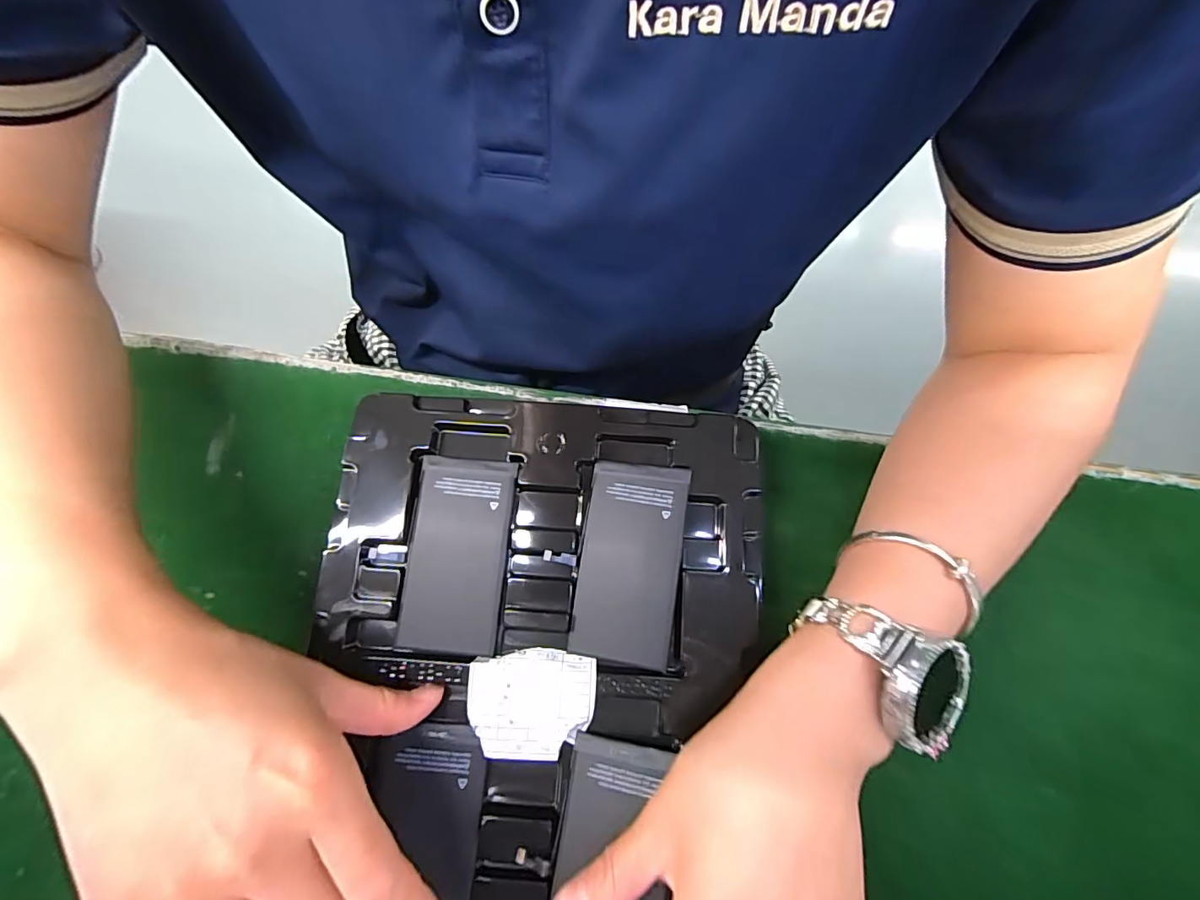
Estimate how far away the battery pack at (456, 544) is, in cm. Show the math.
Edge pixels: (467, 459), (443, 655)
Physical size ≈ 10.2 cm
Apparent size = √((467 − 443)² + (655 − 459)²) = 197 px
Focal length ≈ 510 px
Distance from the camera = focal length × physical size / apparent size = 510 × 10.2 / 197 = 26.4 cm
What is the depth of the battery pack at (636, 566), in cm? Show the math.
Edge pixels: (646, 465), (618, 665)
Physical size ≈ 10.2 cm
Apparent size = √((646 − 618)² + (665 − 465)²) = 202 px
Distance from the camera = focal length × physical size / apparent size = 510 × 10.2 / 202 = 25.8 cm
